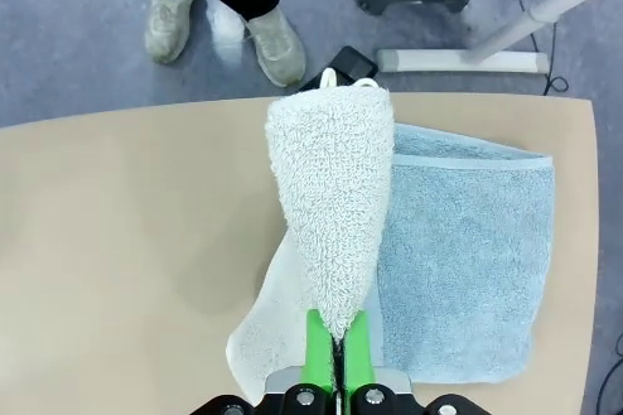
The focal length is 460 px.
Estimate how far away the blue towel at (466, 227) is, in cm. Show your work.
True span ≈ 18.8 cm
Endpoints: (439, 382), (482, 141)
Span in pixels = √((482 − 439)² + (382 − 141)²) = 245 px
Distance from the camera = focal length × true span / span in pixels = 460 × 18.8 / 245 = 35.3 cm
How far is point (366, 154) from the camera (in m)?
0.149
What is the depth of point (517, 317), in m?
0.328
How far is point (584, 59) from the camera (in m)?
1.230
